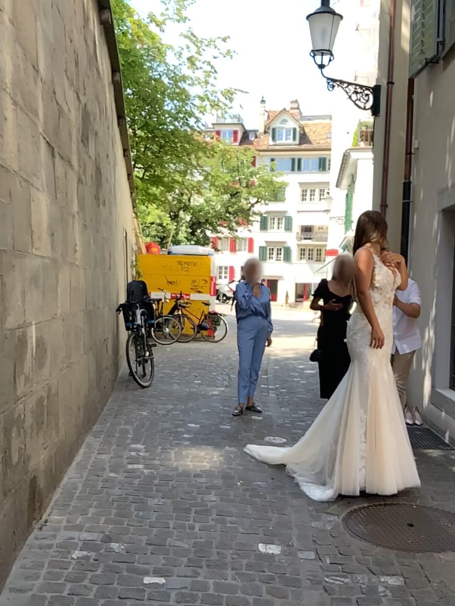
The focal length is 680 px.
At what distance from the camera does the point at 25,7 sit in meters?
3.36

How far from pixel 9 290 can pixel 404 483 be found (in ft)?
8.53

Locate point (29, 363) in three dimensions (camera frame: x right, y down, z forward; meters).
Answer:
(-0.98, 0.30, 3.36)

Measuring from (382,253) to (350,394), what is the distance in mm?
942

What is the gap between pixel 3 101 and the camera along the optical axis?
2.87 metres

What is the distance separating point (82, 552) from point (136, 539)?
0.29 meters

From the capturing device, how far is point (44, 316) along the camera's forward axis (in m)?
3.75

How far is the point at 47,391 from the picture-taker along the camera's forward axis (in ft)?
12.5

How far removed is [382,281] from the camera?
4.18 meters

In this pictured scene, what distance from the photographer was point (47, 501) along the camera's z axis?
367 cm

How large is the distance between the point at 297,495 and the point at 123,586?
163 centimetres

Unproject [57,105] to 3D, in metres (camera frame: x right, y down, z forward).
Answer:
(-1.07, -1.25, 4.26)

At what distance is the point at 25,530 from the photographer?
3.23m

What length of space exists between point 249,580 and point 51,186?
95.6 inches

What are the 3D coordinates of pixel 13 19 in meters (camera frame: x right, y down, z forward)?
(-0.98, -1.30, 3.10)

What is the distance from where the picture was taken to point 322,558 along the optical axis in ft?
10.6

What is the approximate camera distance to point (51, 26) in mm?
4096
